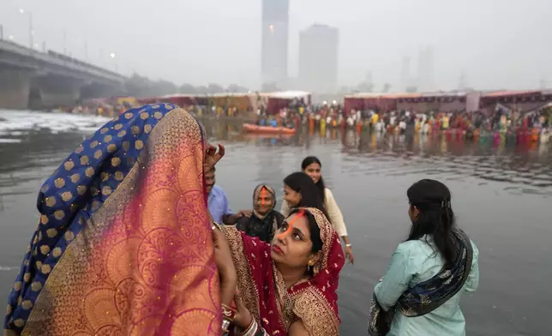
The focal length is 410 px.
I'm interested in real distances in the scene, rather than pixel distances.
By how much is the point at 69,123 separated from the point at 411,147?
77.3 ft

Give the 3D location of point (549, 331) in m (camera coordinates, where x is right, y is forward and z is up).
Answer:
(2.60, 3.90, -1.55)

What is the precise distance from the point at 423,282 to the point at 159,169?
154cm

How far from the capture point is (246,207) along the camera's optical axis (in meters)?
7.84

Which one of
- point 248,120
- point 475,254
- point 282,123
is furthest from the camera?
point 248,120

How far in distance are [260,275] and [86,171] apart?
0.85 metres

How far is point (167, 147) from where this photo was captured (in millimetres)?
1254

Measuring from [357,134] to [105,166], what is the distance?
88.1 feet

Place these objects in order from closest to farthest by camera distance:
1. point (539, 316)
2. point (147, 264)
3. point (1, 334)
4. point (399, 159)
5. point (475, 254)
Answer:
point (147, 264), point (475, 254), point (1, 334), point (539, 316), point (399, 159)

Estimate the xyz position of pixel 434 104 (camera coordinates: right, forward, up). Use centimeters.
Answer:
(1276, 3309, 515)

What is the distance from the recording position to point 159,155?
49.1 inches

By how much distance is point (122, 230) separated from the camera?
123 cm

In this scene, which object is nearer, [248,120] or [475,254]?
[475,254]

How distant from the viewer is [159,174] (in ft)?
4.05

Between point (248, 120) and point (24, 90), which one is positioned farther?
point (24, 90)

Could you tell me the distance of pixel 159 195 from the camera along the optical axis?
1.22 meters

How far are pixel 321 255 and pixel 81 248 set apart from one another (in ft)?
3.40

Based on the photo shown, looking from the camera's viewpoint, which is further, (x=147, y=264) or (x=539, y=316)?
(x=539, y=316)

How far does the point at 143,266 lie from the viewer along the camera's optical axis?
1192 millimetres

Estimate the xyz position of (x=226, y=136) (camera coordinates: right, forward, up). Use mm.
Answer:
(-2775, 23094, 1762)

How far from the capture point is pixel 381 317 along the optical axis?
95.6 inches

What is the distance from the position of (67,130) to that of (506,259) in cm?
2426

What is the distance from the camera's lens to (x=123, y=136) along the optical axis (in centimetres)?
128
